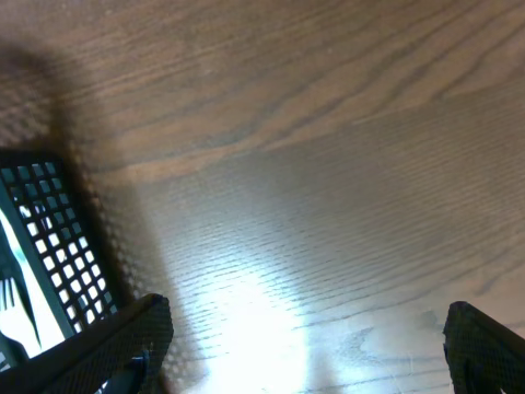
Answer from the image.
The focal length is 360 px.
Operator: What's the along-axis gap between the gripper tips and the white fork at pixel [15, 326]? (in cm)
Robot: about 15.2 cm
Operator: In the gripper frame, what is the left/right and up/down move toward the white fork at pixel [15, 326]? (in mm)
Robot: left by 247 mm, then down by 154 mm
